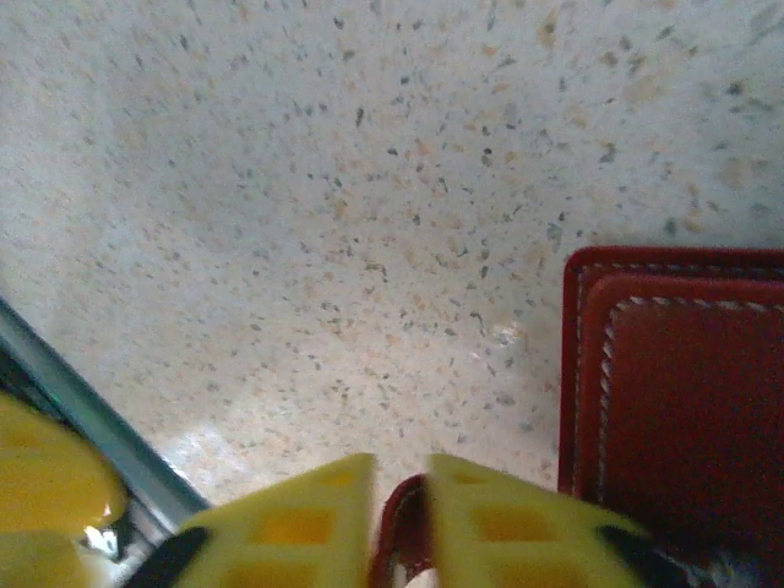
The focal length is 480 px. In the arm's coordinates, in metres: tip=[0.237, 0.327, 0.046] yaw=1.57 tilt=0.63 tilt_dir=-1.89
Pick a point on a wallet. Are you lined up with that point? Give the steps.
Wallet: at (674, 355)
Spot straight below the gripper: (478, 406)
Error right in the picture ~ 0.041 m
Error up in the picture ~ 0.030 m
Picture right, in the arm's axes = (cos(yaw), sin(yaw)) = (cos(1.57), sin(1.57)) = (0.001, 1.000)
Picture up, in the arm's axes = (-sin(yaw), cos(yaw)) = (-1.000, 0.001)
Move = error right * picture right + error up * picture up = 0.041 * (0.001, 1.000) + 0.030 * (-1.000, 0.001) = (-0.030, 0.041) m
Goal = tip + move = (0.237, 0.327) + (-0.030, 0.041) = (0.207, 0.368) m
Distance to move = sqrt((-0.030)**2 + 0.041**2) = 0.051 m
Lined up (within 0.02 m)? 0.051 >= 0.02, so no
